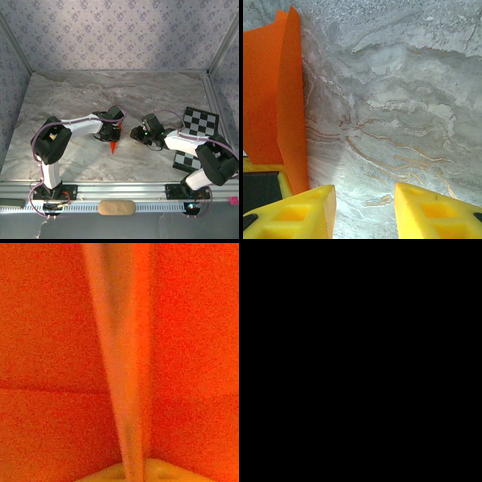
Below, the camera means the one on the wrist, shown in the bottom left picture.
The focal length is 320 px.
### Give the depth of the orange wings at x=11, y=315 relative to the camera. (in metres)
0.069

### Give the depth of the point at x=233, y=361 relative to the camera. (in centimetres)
6.9

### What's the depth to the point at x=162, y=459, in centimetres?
7.9

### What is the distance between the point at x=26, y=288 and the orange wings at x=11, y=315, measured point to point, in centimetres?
0.7

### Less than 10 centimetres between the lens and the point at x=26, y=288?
Yes.

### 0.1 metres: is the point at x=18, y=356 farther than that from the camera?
No.

